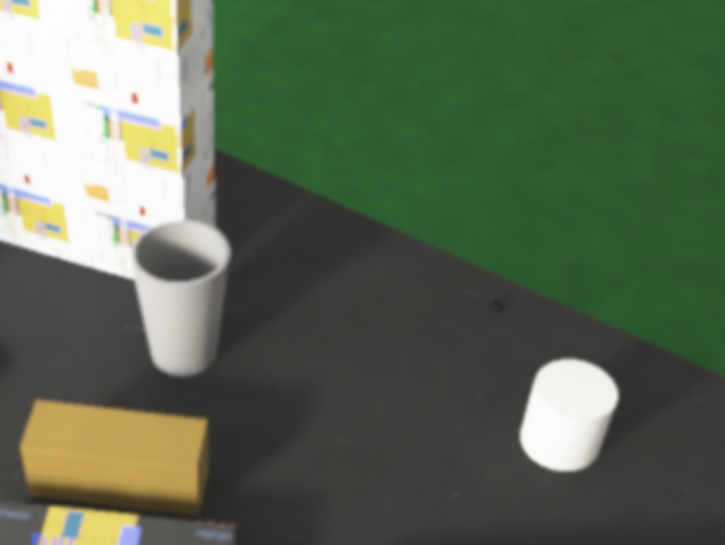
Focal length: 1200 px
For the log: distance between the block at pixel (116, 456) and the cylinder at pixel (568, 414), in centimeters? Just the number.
28.4
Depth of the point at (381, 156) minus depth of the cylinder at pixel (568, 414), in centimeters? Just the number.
129.4
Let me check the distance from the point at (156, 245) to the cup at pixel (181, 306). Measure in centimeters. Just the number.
5.7
